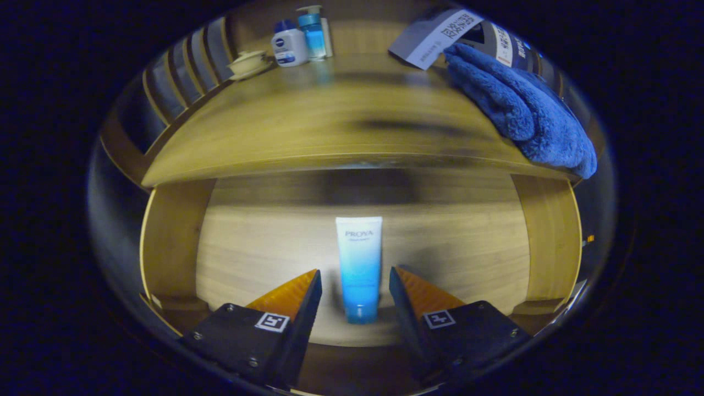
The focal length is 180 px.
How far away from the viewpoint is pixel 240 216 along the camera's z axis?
214mm

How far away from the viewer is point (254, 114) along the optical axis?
122 millimetres

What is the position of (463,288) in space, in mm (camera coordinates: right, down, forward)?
(126, 112, 162)

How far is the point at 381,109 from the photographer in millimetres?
110

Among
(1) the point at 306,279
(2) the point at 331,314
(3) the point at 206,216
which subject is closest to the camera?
(1) the point at 306,279

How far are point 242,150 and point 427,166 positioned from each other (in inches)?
4.72

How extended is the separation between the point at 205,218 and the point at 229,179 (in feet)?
0.281

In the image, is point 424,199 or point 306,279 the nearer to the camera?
point 306,279

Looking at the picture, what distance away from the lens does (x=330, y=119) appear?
0.107 metres

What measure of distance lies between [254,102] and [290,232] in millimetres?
177

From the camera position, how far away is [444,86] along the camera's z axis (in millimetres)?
135

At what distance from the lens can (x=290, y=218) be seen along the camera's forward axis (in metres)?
0.212

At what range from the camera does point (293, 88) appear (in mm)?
140

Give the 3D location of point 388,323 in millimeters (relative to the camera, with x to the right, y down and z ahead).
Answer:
(34, 145, 152)

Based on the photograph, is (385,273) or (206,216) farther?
(206,216)

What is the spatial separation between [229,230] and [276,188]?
99 mm

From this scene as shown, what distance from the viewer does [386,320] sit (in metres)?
0.154
